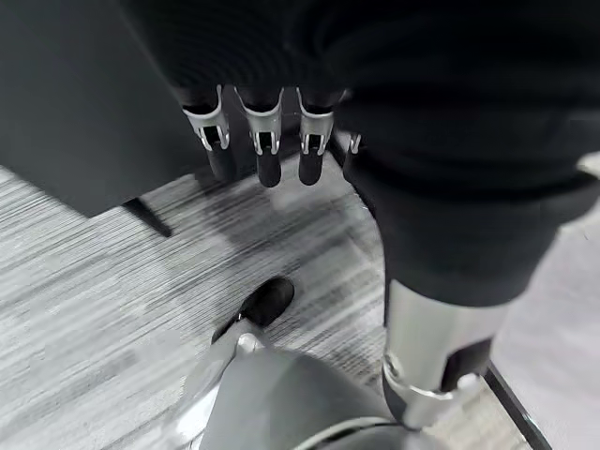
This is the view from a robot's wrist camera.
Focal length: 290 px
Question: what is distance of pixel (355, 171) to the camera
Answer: Maybe 73 millimetres.

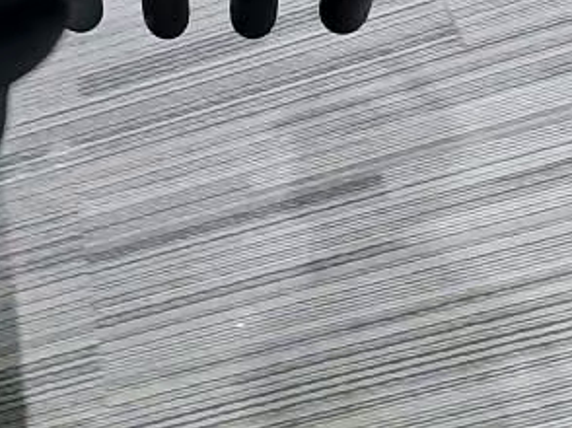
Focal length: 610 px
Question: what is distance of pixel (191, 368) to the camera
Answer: Maybe 627 millimetres.

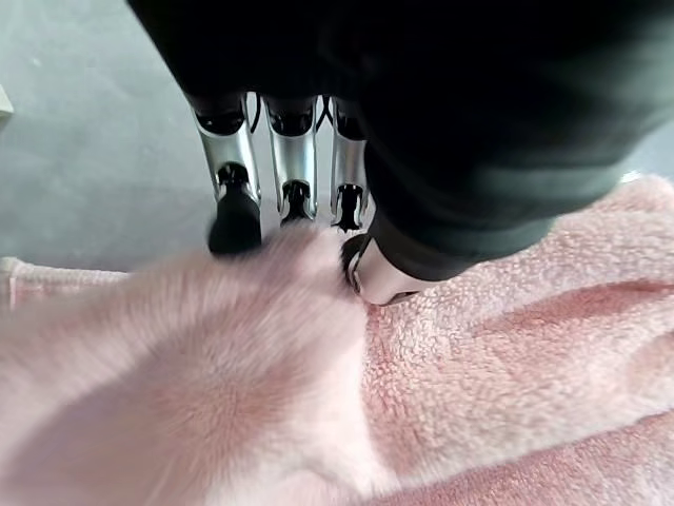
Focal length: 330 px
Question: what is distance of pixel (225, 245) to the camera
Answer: Maybe 108 millimetres.

